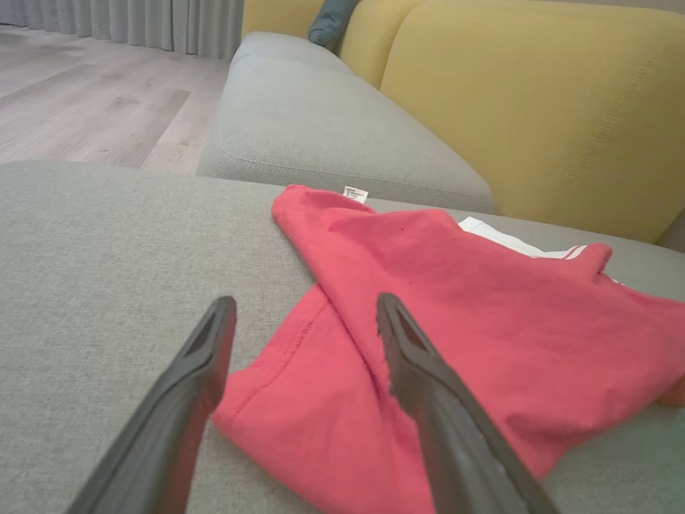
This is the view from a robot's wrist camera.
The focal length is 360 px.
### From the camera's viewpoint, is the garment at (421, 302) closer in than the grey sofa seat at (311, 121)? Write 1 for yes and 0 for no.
1

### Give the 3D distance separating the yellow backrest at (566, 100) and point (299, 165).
Around 0.476 m, point to point.

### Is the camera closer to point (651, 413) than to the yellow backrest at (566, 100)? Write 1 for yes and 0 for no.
1

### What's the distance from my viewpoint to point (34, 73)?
1.753 m.

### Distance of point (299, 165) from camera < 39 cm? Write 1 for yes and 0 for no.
0

